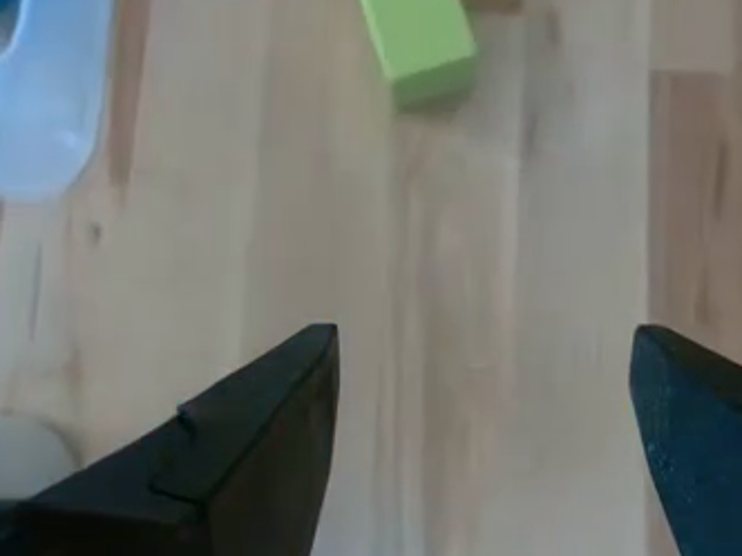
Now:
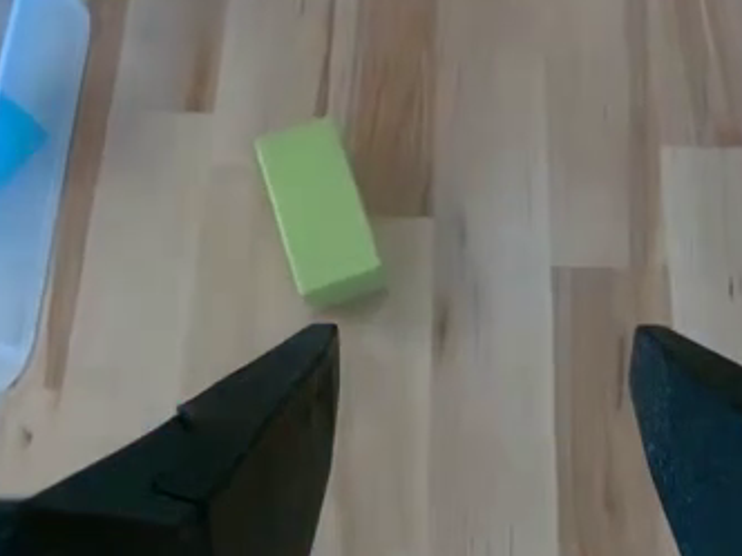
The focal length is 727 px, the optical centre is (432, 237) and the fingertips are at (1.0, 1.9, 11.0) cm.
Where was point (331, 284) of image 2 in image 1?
[421, 71]
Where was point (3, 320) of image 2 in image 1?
[64, 108]
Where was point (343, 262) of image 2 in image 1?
[435, 45]
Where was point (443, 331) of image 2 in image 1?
[532, 136]
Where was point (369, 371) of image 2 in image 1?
[456, 173]
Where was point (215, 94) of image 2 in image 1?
out of view
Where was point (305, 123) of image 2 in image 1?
out of view
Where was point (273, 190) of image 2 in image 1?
out of view
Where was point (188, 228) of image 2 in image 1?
[258, 19]
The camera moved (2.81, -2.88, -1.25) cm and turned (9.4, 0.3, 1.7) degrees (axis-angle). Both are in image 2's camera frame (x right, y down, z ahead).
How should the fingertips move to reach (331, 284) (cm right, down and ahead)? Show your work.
Same point in image 1: (421, 71)
Lens distortion: small
With the camera's turn undone = (421, 71) rotated by (-9.4, -0.3, -1.7) degrees = (414, 193)
Disparity in y = 193 − 284 = -91 px
Pixels from centre = 193 − 237 = -44 px
Depth = (focal length × move down − pixels from centre × move ahead) / disparity = (727 × (-2.88) − (-44) × (-1.25)) / (-91) = (-2093.76 − 55) / (-91) = -2148.76 / (-91) = 23.6 cm
Right of the camera = (x − centre x) × depth / focal length = (331 − 432) × 23.6 / 727 = -3.3 cm
Down from the camera = (y − centre y) × depth / focal length = (284 − 237) × 23.6 / 727 = 1.5 cm
Offset = (right, down, depth) − fingertips = (-3.3, 1.5, 23.6) − (1.0, 1.9, 11.0) = (-4.3, -0.4, 12.6) cm
Would closing now pinch that exact spot? no
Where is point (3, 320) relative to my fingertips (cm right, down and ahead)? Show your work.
Same point in image 1: (64, 108)
Lens distortion: small
With the camera's turn undone = (64, 108) rotated by (-9.4, -0.3, -1.7) degrees = (63, 239)
Disparity in y = 239 − 320 = -81 px
Pixels from centre = 239 − 237 = 2 px
Depth = (focal length × move down − pixels from centre × move ahead) / disparity = (727 × (-2.88) − 2 × (-1.25)) / (-81) = (-2093.76 − (-2.5)) / (-81) = -2091.26 / (-81) = 25.8 cm
Right of the camera ≈ -15.4 cm
Down from the camera ≈ 3.0 cm
Offset = (right, down, depth) − fingertips = (-15.4, 3.0, 25.8) − (1.0, 1.9, 11.0) = (-16.4, 1.1, 14.8) cm
Would closing now pinch that exact spot? no
